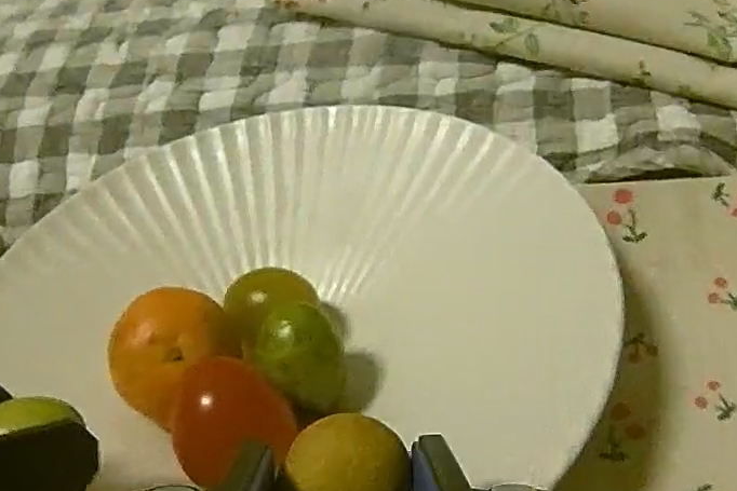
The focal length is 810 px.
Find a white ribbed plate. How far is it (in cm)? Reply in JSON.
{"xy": [468, 270], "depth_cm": 25.3}
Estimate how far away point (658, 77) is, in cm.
27.9
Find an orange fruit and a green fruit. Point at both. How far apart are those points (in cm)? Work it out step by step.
Orange fruit: at (169, 328), depth: about 23.2 cm
Green fruit: at (300, 353), depth: about 22.9 cm
Offset in the image plane: about 3.9 cm
Depth offset = 23.2 - 22.9 = 0.3 cm
Distance = sqrt(offset in the image plane^2 + depth offset^2) = sqrt(3.9^2 + 0.3^2) = 3.9 cm
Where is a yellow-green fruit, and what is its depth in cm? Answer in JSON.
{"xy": [343, 485], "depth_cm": 12.8}
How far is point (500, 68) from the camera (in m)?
0.31
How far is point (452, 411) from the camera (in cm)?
21.9
